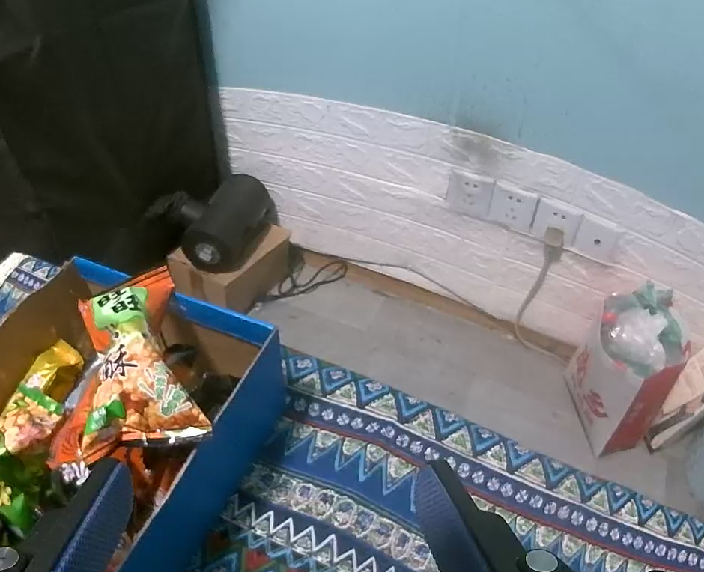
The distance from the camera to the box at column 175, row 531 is 24.6 cm.
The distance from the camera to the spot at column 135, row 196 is 80.5 cm.
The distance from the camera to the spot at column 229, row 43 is 82.6 cm.
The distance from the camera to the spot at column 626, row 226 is 72.4 cm.
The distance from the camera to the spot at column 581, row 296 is 85.2 cm.
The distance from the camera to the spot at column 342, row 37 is 74.3 cm.
